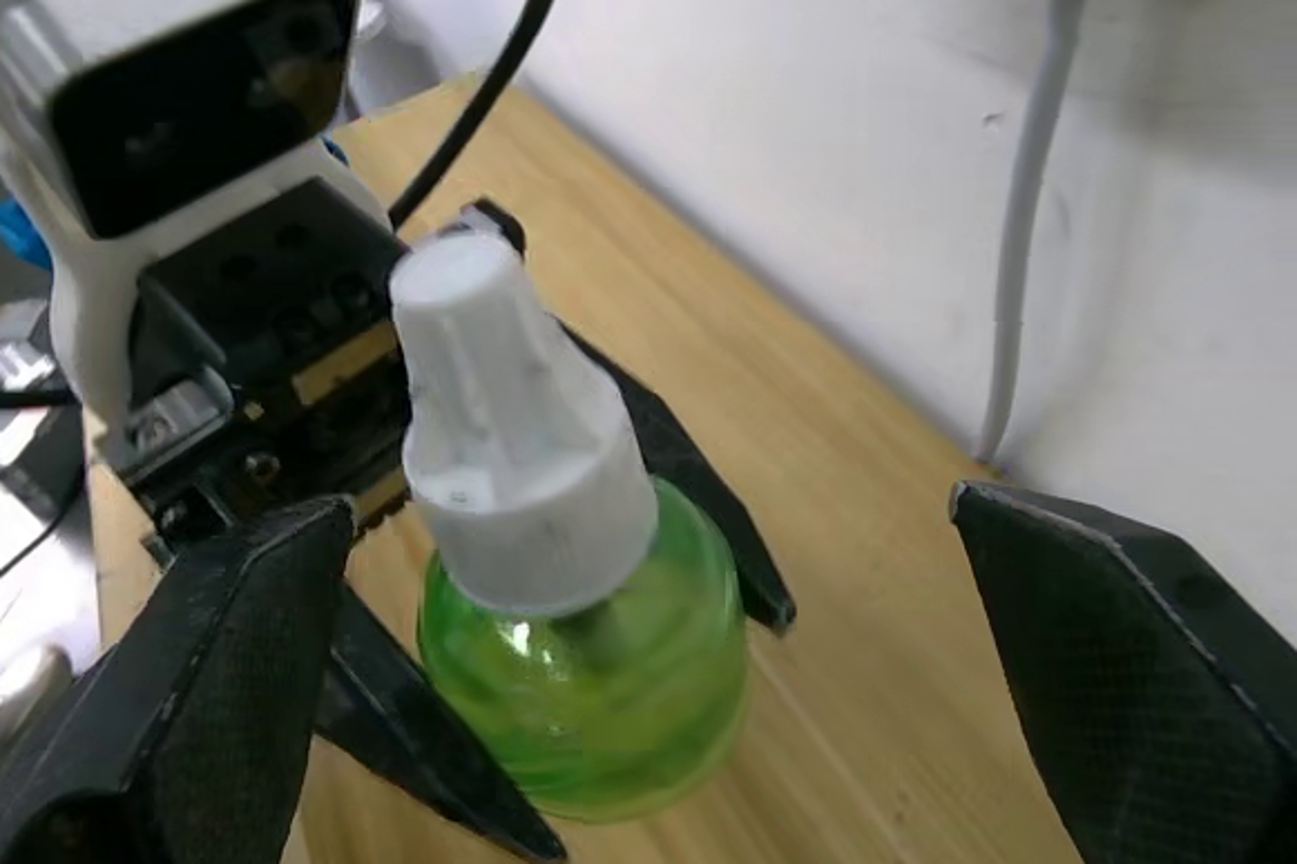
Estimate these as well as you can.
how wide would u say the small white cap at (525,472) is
about 1.0 in
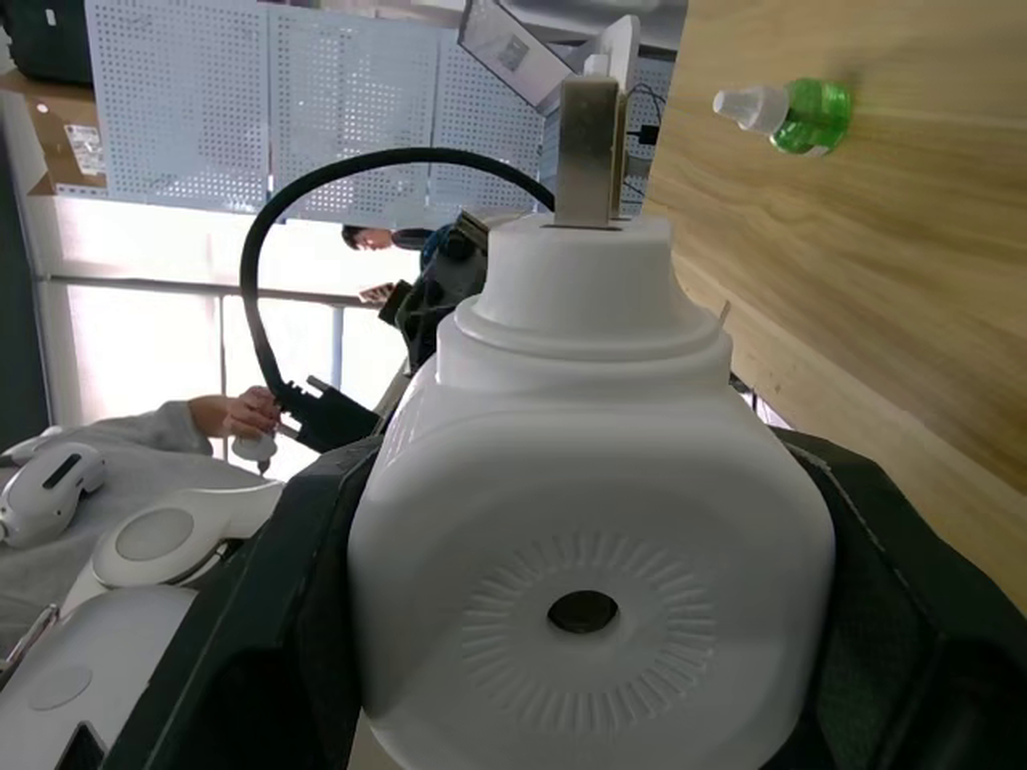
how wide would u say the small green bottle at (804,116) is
about 1.5 in
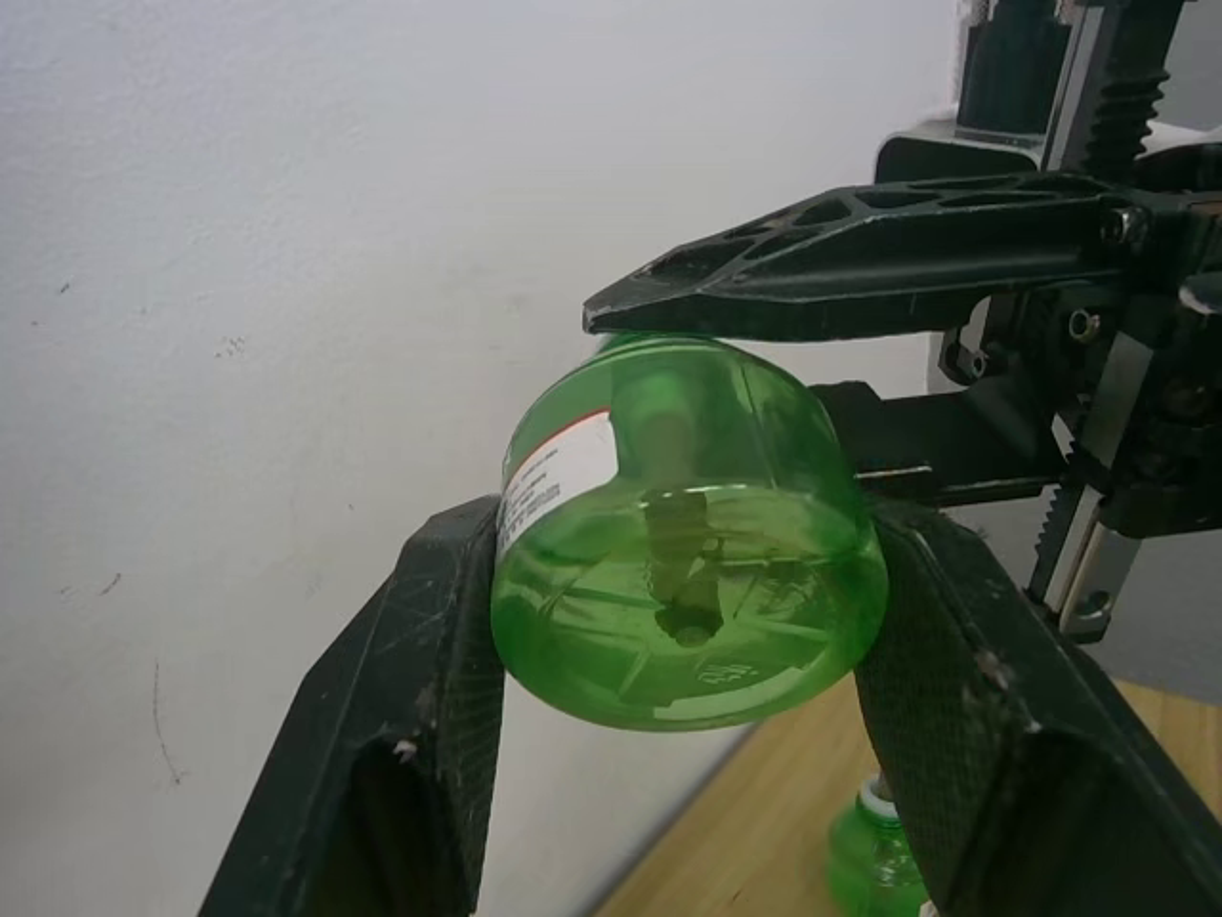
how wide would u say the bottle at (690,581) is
about 1.5 in
